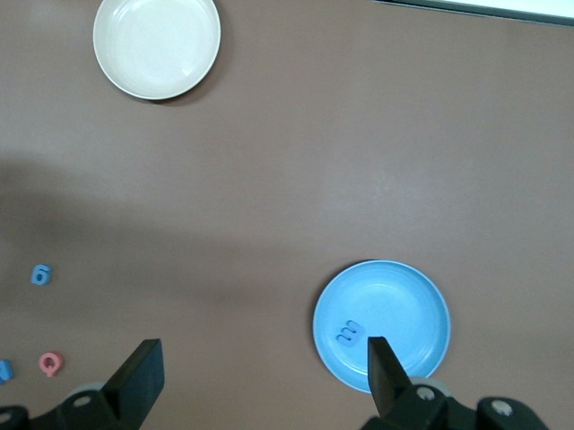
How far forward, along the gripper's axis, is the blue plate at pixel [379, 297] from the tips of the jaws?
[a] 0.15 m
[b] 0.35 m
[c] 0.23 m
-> [b] 0.35 m
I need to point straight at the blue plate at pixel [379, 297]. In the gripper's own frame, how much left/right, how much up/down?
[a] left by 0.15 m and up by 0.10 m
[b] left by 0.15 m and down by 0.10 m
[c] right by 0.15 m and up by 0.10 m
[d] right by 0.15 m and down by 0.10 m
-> [d] right by 0.15 m and down by 0.10 m
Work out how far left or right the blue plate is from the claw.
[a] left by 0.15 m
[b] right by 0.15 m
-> [b] right by 0.15 m
